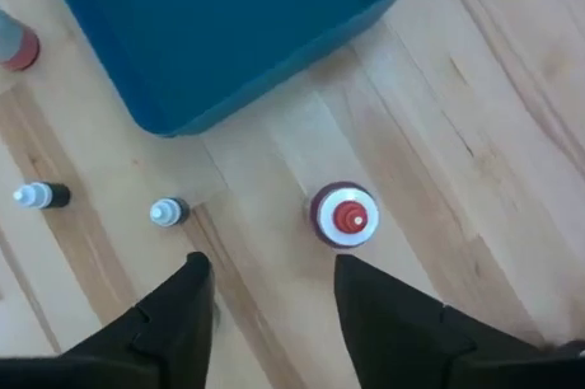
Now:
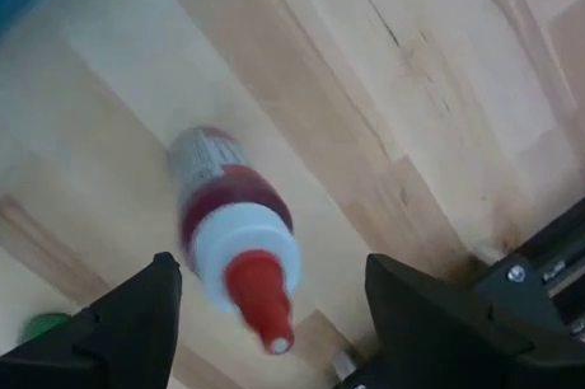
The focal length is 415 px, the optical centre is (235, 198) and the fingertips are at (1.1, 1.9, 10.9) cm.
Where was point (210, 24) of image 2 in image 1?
[350, 132]
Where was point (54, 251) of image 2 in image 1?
[217, 247]
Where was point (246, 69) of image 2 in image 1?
[368, 159]
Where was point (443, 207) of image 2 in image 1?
[515, 290]
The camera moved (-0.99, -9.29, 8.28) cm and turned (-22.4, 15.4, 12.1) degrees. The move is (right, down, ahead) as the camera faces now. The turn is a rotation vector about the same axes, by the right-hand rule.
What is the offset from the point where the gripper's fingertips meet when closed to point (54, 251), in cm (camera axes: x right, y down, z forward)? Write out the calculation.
Same point in image 1: (217, 247)
Lens distortion: small
With the camera's turn undone = (217, 247) rotated by (22.4, -15.4, -12.1) degrees = (92, 96)
Shift in y = 96 - 251 = -155 px
Pixels from centre = 96 - 198 = -102 px
Depth = (focal length × move down - pixels from centre × move ahead) / shift = (415 × (-9.29) - (-102) × 8.28) / (-155) = (-3855.35 - (-844.56)) / (-155) = -3010.79 / (-155) = 19.4 cm
Right of the camera = (x - centre x) × depth / focal length = (54 - 235) × 19.4 / 415 = -8.5 cm
Down from the camera = (y - centre y) × depth / focal length = (251 - 198) × 19.4 / 415 = 2.5 cm
From the fingertips = (right, down, depth) - fingertips = (-8.5, 2.5, 19.4) - (1.1, 1.9, 10.9) = (-9.6, 0.6, 8.5) cm
Between the fingers? no
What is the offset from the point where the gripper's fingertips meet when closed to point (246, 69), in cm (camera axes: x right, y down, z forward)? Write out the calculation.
Same point in image 1: (368, 159)
Lens distortion: small
With the camera's turn undone = (368, 159) rotated by (22.4, -15.4, -12.1) degrees = (231, -33)
Shift in y = -33 - 69 = -102 px
Pixels from centre = -33 - 198 = -231 px
Depth = (focal length × move down - pixels from centre × move ahead) / shift = (415 × (-9.29) - (-231) × 8.28) / (-102) = (-3855.35 - (-1912.68)) / (-102) = -1942.67 / (-102) = 19.0 cm
Right of the camera = (x - centre x) × depth / focal length = (246 - 235) × 19.0 / 415 = 0.5 cm
Down from the camera = (y - centre y) × depth / focal length = (69 - 198) × 19.0 / 415 = -5.9 cm
From the fingertips = (right, down, depth) - fingertips = (0.5, -5.9, 19.0) - (1.1, 1.9, 10.9) = (-0.6, -7.8, 8.1) cm
Between the fingers? no
